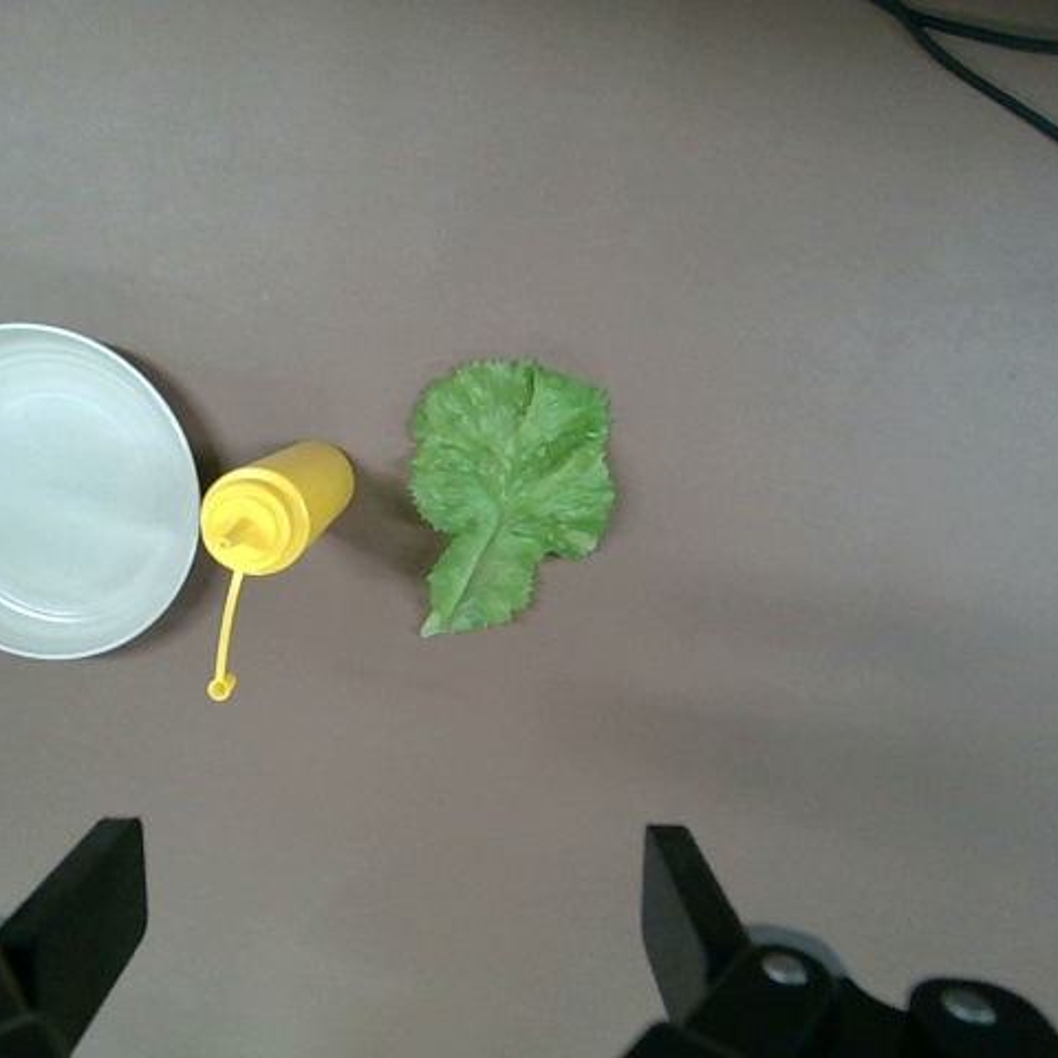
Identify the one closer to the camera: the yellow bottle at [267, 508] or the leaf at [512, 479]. The yellow bottle
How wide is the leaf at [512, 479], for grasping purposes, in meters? Approx. 0.107 meters
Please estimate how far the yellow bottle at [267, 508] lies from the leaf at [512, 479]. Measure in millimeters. Approx. 167 millimeters
